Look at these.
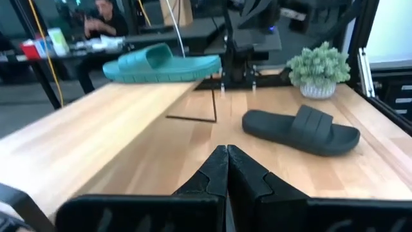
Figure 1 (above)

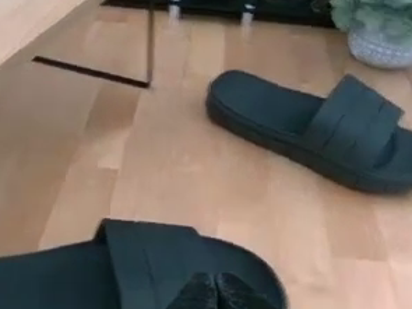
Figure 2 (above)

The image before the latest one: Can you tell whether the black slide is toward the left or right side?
right

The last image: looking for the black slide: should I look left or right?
left

